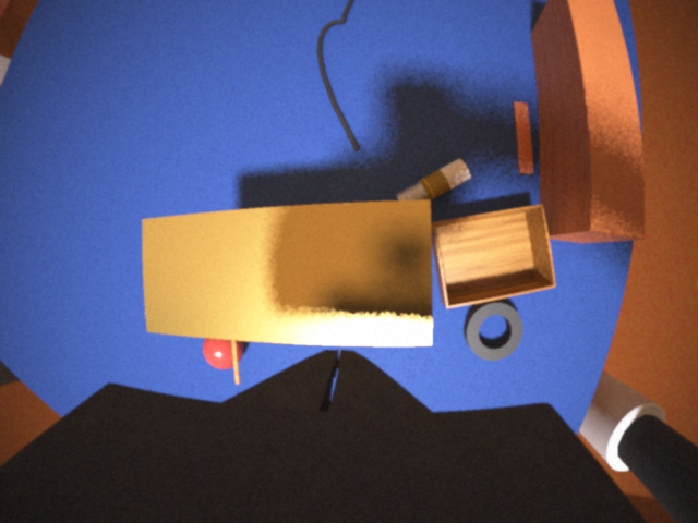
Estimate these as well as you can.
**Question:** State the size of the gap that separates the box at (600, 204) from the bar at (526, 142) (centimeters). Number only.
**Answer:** 0.8

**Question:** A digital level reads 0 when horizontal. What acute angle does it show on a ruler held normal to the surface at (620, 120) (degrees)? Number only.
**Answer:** 90

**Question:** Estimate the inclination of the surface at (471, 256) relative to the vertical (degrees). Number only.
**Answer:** 90

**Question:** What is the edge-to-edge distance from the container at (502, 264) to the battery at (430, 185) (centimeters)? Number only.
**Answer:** 2.0

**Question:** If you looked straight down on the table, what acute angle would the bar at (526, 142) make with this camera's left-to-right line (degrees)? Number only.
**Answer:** 89

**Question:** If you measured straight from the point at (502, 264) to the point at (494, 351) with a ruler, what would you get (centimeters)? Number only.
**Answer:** 8.2

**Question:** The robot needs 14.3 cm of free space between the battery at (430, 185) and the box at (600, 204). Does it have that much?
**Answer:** No

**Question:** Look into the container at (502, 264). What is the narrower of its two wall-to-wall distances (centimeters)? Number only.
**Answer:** 6.7

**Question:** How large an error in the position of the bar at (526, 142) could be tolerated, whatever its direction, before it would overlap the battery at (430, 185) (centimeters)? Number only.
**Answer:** 5.3

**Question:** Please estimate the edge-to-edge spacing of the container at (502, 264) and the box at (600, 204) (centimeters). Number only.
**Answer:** 0.7

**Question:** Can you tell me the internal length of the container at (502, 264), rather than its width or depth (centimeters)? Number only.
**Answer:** 9.4

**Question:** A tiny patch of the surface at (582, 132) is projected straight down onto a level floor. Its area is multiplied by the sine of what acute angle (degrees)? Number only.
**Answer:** 1

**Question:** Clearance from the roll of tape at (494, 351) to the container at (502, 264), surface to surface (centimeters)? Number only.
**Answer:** 0.7

